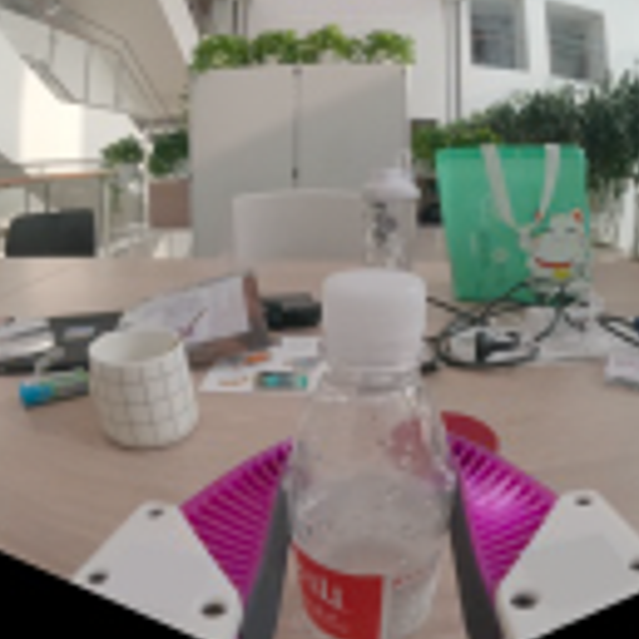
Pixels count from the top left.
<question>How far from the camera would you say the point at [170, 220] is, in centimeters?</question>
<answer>303.1</answer>
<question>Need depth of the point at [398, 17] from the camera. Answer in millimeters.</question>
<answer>6522</answer>
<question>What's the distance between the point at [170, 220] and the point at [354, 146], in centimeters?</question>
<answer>144.4</answer>
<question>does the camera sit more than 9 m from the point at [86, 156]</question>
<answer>No.</answer>
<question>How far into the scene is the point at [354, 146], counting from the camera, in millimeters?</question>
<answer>2635</answer>
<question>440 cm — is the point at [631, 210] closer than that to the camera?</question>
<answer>Yes.</answer>
